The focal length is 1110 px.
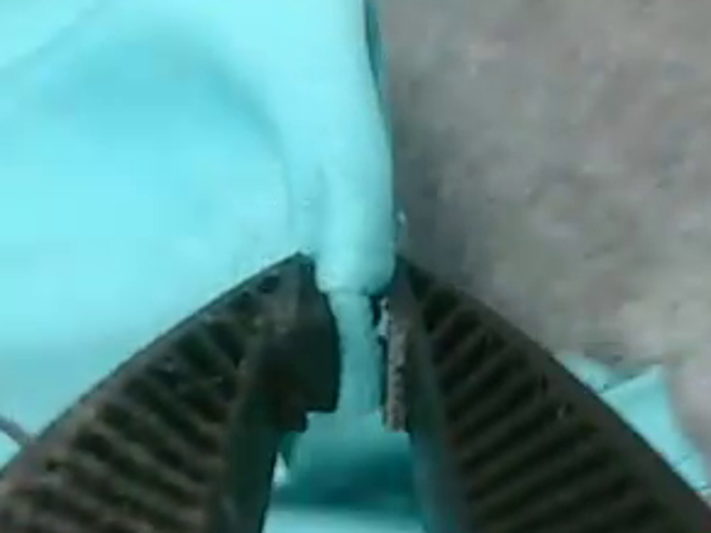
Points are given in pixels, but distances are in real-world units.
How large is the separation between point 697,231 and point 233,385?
15.0 cm

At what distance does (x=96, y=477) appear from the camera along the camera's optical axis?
98 mm

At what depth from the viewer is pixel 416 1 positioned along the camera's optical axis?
226mm

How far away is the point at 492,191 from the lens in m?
0.234

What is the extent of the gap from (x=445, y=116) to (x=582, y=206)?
35 mm

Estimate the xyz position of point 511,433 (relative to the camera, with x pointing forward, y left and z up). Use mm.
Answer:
(105, -15, -16)

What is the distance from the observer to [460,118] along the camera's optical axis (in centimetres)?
23.1

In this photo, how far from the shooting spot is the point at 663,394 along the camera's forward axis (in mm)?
241

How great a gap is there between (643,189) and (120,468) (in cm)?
15.9

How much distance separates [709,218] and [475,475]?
0.151 m

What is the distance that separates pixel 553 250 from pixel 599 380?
30 mm

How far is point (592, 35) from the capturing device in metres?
0.226

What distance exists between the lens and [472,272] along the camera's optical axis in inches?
9.38

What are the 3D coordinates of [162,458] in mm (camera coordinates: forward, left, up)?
(102, 17, -17)

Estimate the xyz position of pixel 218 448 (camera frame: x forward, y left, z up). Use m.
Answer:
(0.103, 0.012, -0.016)

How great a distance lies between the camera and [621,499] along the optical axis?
0.096 metres

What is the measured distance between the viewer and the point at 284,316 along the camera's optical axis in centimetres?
12.5
